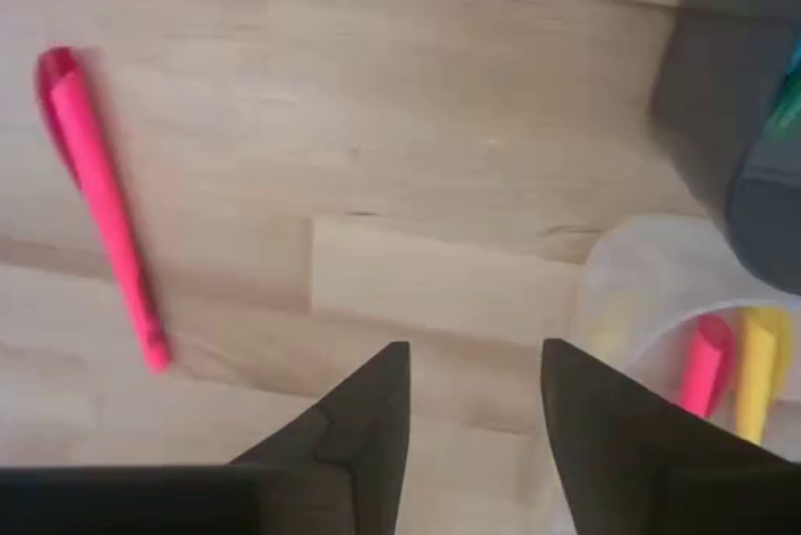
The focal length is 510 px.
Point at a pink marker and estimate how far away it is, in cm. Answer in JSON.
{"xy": [59, 81], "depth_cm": 17.7}
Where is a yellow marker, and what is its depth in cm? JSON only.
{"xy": [767, 347], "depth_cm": 19.2}
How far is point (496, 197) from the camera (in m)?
0.193
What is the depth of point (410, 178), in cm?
19.3
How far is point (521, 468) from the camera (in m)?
0.253
